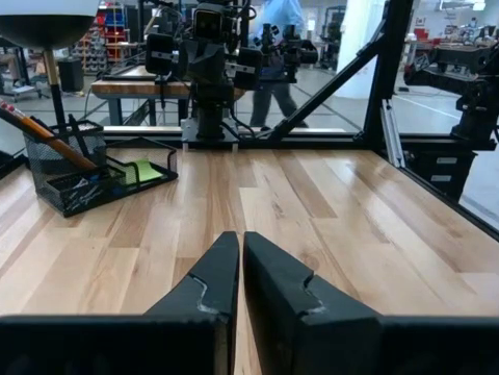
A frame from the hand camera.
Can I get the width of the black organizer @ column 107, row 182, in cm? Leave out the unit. 13.0
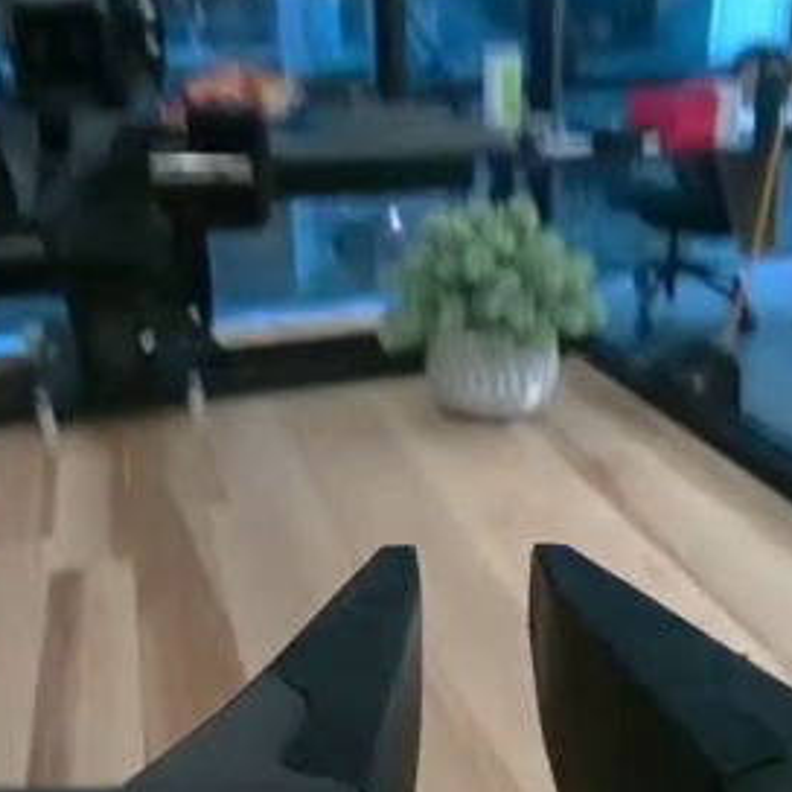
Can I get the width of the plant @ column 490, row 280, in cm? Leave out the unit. 12.6
